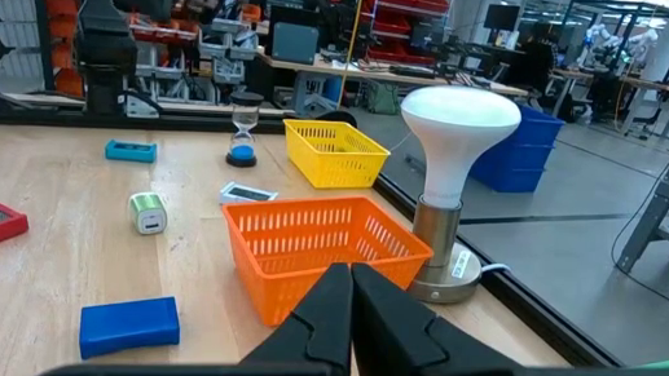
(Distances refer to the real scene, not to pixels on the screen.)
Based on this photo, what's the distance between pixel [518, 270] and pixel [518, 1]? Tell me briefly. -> Straight line: 3.65 meters.
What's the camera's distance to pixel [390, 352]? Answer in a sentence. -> I'd estimate 0.07 meters.
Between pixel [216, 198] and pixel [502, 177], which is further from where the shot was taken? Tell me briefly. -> pixel [502, 177]
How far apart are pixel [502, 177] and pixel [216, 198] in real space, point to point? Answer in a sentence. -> It comes to 3.04 meters.
